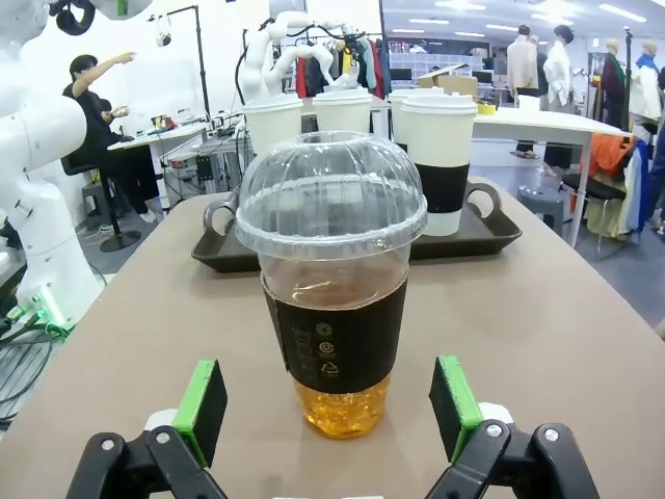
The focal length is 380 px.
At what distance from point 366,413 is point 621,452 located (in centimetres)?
18.2

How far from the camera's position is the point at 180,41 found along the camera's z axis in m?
2.01

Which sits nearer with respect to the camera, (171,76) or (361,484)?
(361,484)

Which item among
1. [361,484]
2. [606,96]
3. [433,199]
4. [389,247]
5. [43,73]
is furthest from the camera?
[606,96]

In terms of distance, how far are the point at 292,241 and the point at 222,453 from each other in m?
0.16

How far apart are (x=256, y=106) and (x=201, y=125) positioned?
1.96 metres

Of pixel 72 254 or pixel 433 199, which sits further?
pixel 72 254

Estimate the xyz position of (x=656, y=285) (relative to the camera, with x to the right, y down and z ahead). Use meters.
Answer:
(1.953, 0.162, 1.675)

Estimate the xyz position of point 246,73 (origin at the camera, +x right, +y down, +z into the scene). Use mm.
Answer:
(-537, -1148, 2102)

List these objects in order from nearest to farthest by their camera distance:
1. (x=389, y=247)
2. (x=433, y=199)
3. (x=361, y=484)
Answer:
(x=389, y=247)
(x=361, y=484)
(x=433, y=199)

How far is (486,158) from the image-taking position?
425.7 cm

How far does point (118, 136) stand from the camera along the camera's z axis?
2325 millimetres

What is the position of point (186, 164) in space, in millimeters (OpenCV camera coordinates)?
(-974, -622, 2318)

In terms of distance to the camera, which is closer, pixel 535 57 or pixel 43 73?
pixel 43 73

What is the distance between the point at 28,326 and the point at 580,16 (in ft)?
21.94

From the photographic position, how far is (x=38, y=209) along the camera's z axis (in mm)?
479

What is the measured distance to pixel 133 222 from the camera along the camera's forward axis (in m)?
3.03

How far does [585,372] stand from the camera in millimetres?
245

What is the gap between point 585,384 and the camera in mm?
234

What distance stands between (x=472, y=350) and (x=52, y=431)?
351 millimetres

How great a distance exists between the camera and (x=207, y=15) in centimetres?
206.4

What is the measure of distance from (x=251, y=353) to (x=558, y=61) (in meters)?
4.21

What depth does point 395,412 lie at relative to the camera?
241mm
